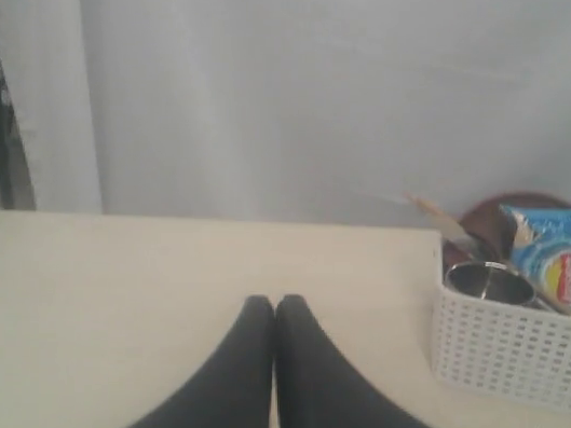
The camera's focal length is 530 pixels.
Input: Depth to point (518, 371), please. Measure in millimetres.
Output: 417
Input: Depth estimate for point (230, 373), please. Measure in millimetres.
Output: 81
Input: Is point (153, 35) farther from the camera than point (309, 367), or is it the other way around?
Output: point (153, 35)
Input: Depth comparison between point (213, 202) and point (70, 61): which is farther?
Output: point (213, 202)
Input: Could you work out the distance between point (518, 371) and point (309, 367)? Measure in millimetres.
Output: 388
